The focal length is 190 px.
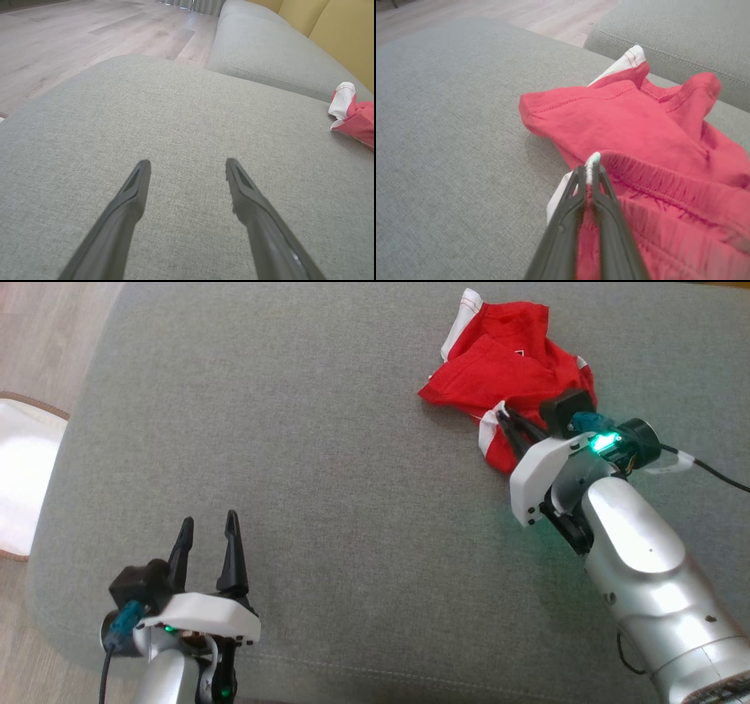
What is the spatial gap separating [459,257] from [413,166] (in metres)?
0.095

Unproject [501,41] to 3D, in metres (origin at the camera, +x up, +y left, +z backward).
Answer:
(0.156, 0.097, -0.330)

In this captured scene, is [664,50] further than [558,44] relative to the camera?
Yes

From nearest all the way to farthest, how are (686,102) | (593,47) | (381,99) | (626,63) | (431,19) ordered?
(686,102), (626,63), (381,99), (593,47), (431,19)

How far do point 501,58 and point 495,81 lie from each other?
0.058 m

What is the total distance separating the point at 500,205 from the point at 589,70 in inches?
7.98

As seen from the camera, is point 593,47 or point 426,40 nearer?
point 426,40

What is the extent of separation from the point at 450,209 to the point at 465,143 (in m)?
0.061

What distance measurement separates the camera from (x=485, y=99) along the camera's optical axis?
0.739 feet

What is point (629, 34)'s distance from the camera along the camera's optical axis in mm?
408

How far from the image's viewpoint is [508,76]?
9.94 inches

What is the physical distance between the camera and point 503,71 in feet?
0.856

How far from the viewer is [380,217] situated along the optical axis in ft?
0.492

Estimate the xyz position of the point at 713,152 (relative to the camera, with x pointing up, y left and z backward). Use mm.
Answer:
(-8, -98, -113)

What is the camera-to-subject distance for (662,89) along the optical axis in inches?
8.08

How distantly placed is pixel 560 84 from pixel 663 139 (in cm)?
15.1

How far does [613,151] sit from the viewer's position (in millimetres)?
113

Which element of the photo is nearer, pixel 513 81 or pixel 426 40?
pixel 513 81

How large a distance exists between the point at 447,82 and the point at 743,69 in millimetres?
469

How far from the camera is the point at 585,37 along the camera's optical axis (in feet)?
3.706

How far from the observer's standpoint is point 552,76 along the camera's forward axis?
25.1cm

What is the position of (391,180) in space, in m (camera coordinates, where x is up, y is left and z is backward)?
(-0.034, 0.141, -0.169)

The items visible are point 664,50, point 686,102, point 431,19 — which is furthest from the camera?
point 431,19
